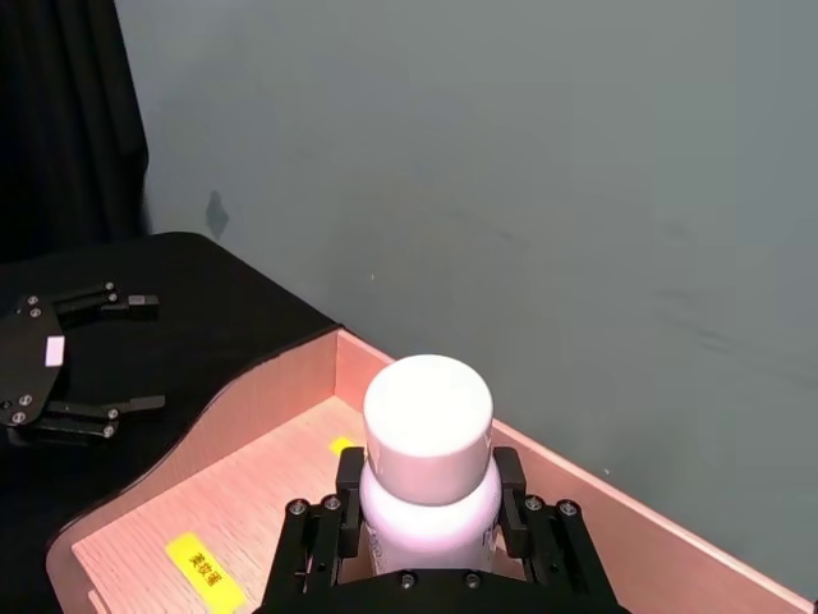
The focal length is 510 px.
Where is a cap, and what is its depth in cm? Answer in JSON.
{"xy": [427, 406], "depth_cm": 13.0}
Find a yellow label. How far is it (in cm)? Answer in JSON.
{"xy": [220, 591], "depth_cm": 22.9}
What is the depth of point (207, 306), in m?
0.615
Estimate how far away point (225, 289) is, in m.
0.655
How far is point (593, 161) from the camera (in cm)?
34.9
